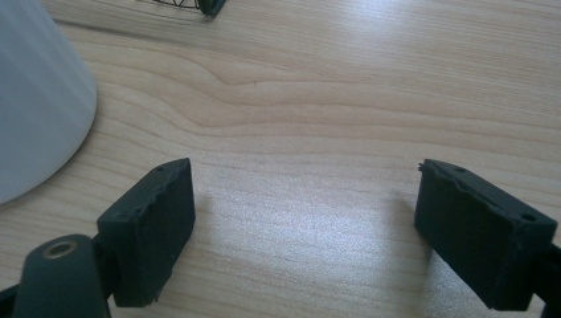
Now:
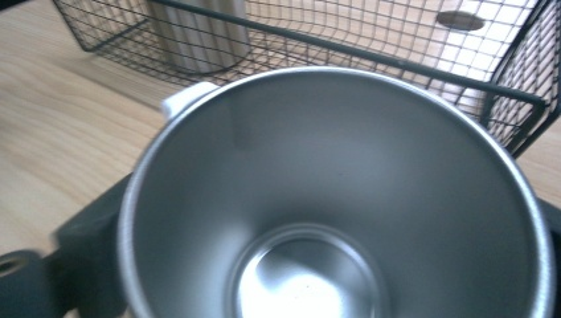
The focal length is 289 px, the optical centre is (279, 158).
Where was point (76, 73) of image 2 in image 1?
out of view
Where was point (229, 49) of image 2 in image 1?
out of view
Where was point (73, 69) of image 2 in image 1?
out of view
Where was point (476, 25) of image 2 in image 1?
out of view
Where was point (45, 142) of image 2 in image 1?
out of view
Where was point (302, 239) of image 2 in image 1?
out of view
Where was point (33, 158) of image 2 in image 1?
out of view
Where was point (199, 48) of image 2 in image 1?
out of view
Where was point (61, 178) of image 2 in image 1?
out of view
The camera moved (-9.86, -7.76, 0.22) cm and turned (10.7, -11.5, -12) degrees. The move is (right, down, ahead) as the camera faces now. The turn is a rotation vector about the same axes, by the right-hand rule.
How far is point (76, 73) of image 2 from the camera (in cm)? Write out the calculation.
Same point in image 1: out of view, so can't triangulate
Estimated depth: about 28.9 cm
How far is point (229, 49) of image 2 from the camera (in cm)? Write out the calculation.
Same point in image 1: out of view, so can't triangulate
Estimated depth: about 26.1 cm
